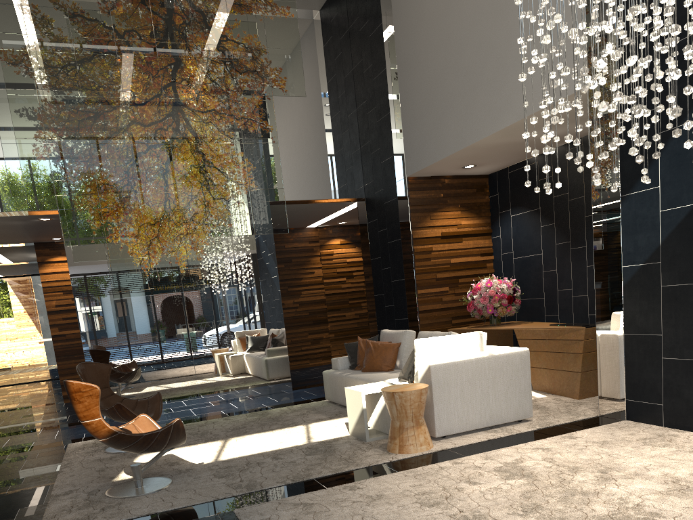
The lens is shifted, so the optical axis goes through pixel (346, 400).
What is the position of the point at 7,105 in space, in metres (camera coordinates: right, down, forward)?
(-3.72, -3.22, 6.39)

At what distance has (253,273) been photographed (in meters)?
8.52

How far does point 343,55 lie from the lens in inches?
341

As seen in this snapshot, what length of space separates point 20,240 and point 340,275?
5.80m

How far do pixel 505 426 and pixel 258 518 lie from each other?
8.62 ft

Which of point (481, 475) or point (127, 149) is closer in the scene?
point (481, 475)

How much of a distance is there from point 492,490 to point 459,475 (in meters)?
0.38

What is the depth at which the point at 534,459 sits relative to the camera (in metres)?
4.18

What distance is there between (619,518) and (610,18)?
3.01m

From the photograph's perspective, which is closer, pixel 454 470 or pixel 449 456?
pixel 454 470

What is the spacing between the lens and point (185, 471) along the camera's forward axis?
4.87m

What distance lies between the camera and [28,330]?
1554cm

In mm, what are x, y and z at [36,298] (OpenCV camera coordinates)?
(-8252, -2693, 15518)

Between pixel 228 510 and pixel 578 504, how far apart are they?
2151 mm

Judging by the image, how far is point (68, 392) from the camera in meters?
4.13

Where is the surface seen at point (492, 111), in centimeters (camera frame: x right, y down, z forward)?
(150, -296, 599)

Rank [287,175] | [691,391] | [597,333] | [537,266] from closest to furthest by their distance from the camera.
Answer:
[691,391], [597,333], [537,266], [287,175]

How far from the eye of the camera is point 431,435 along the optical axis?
5.05 m

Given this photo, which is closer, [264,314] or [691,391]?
[691,391]

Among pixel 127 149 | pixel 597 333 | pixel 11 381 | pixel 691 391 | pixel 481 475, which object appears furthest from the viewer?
pixel 11 381

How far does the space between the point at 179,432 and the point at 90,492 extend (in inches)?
34.7

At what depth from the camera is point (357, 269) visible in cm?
1223

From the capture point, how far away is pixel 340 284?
39.9 feet
